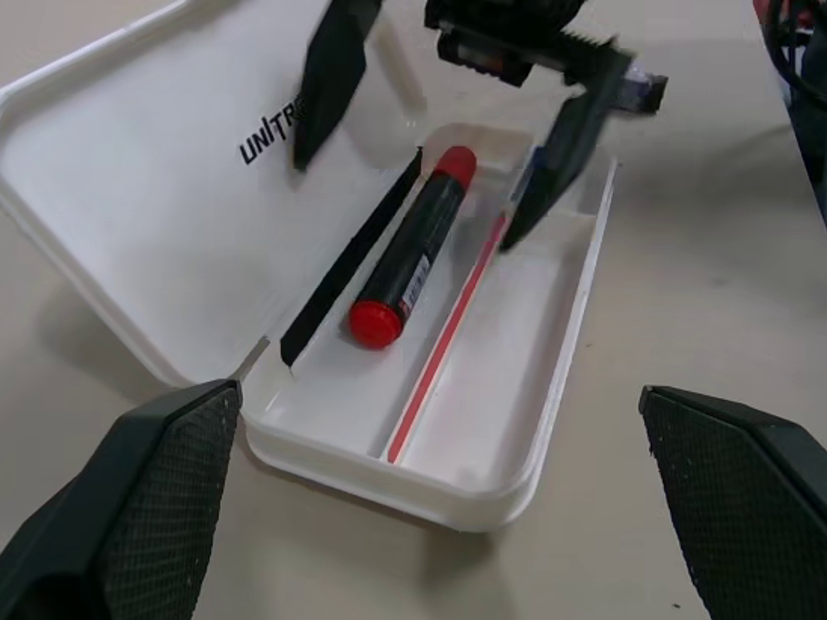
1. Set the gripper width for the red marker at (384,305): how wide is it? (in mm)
17 mm, roughly.
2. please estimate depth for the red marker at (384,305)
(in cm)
About 20.3 cm.
